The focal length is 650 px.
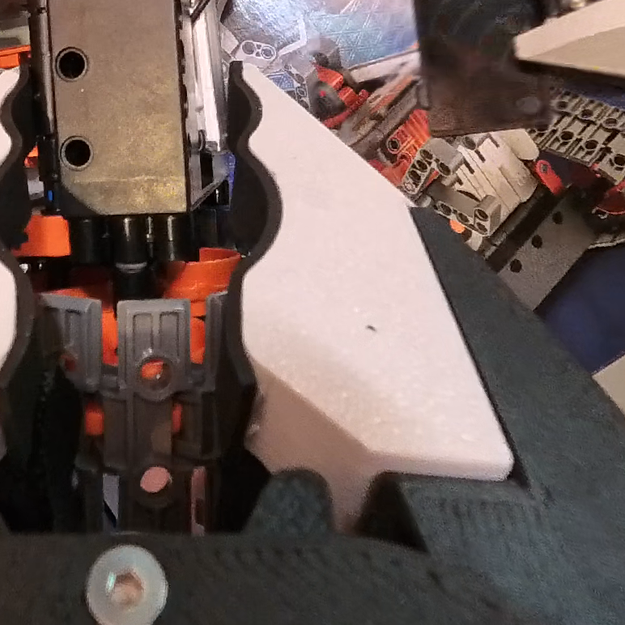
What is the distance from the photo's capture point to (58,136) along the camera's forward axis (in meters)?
0.106

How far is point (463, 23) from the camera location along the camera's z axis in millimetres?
154

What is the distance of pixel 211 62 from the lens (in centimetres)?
12.0

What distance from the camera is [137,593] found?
2.25 inches

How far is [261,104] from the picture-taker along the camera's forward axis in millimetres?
112

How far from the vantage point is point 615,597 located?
0.068 metres
